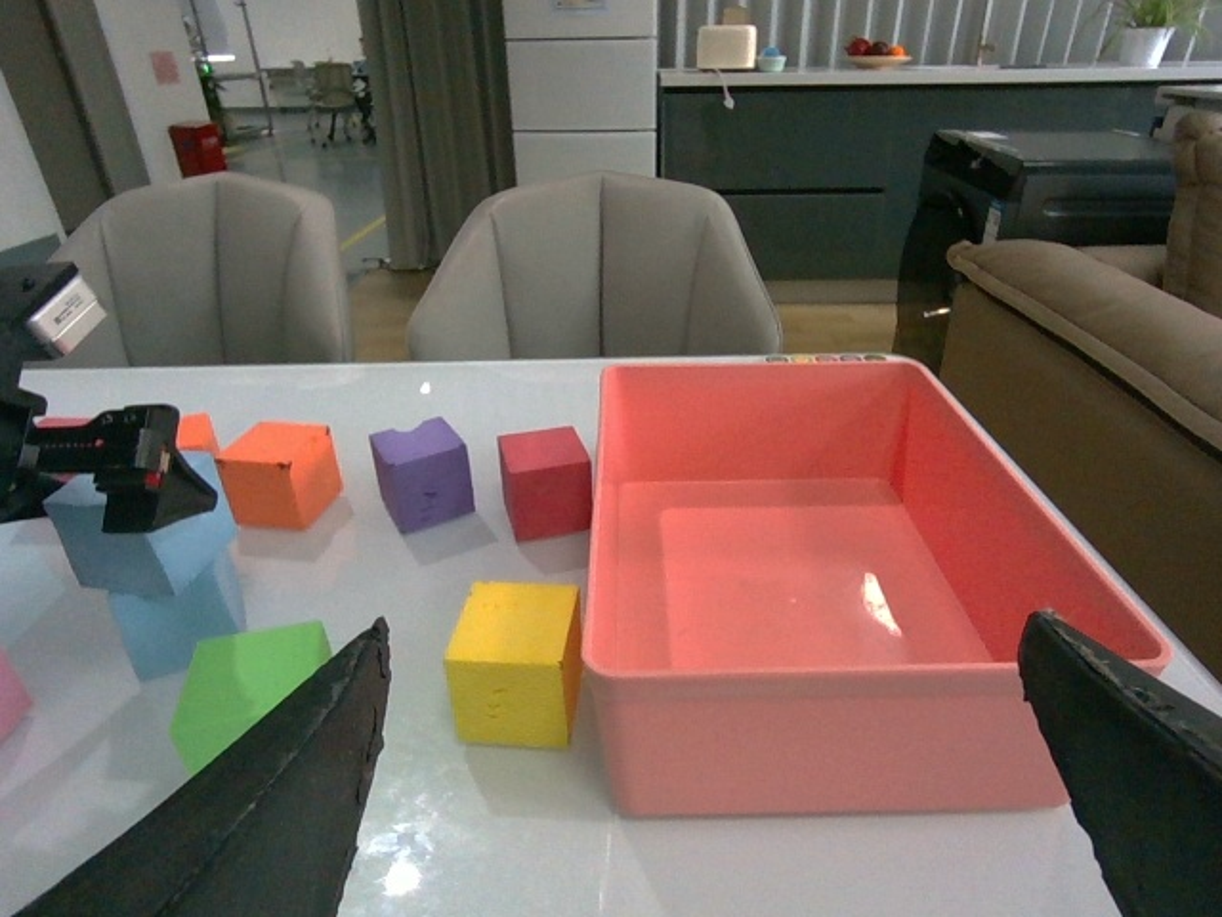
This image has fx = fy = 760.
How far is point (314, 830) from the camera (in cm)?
7.9
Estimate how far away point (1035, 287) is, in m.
1.43
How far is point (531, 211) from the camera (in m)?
1.03
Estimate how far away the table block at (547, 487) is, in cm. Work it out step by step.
Real span ~ 8.1 cm
Edge pixels: (540, 429), (554, 535)
Span in pixels = sqrt((554 - 540)**2 + (535 - 429)**2) = 107 px
Depth = focal length * real span / span in pixels = 760 * 8.1 / 107 = 57.5 cm
